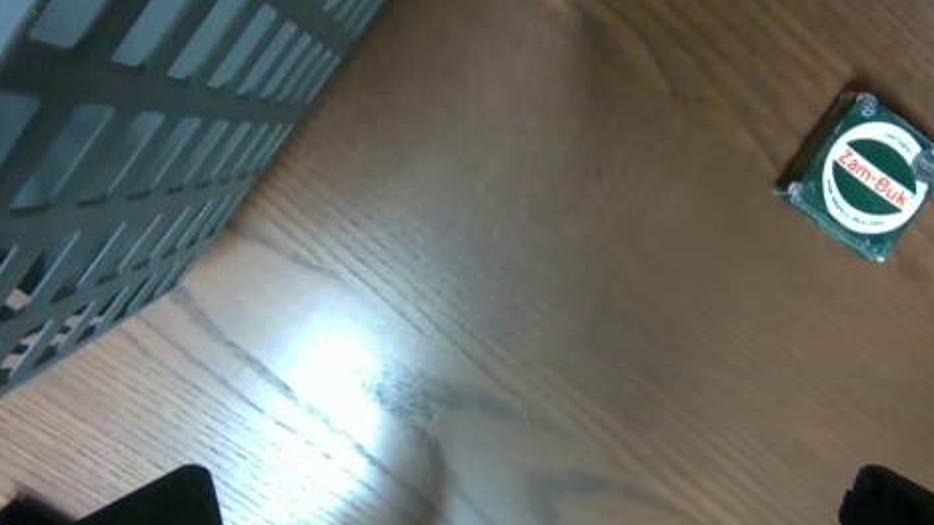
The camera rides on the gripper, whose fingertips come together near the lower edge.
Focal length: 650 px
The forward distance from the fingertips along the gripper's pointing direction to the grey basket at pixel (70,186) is 7 cm.
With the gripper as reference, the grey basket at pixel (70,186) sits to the left.
